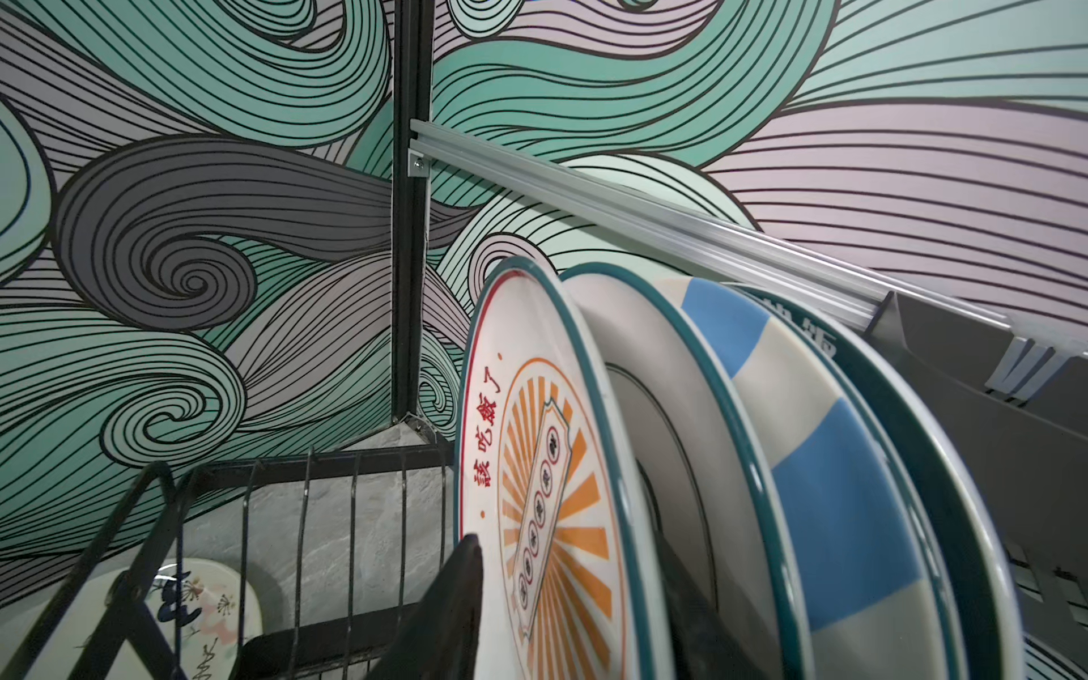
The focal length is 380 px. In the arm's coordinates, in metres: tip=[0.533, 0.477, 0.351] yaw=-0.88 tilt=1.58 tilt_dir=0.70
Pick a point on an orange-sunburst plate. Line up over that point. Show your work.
Orange-sunburst plate: at (547, 471)
Going straight down, the gripper lands at: (555, 552)
Offset right in the picture ≈ -0.003 m
Offset up in the picture ≈ 0.023 m
Picture right, in the arm's axes = (cos(yaw), sin(yaw)) = (cos(-0.88), sin(-0.88)) = (0.637, -0.771)
Picture up, in the arm's axes = (-sin(yaw), cos(yaw)) = (0.771, 0.637)
Move = offset right × picture right + offset up × picture up = -0.003 × (0.637, -0.771) + 0.023 × (0.771, 0.637) = (0.016, 0.017) m
Goal = tip + move = (0.533, 0.477) + (0.016, 0.017) = (0.549, 0.494) m
Length of the move = √(0.016² + 0.017²) = 0.023 m
Lined up to begin with (within 0.02 m)? 0.023 ≥ 0.02, so no
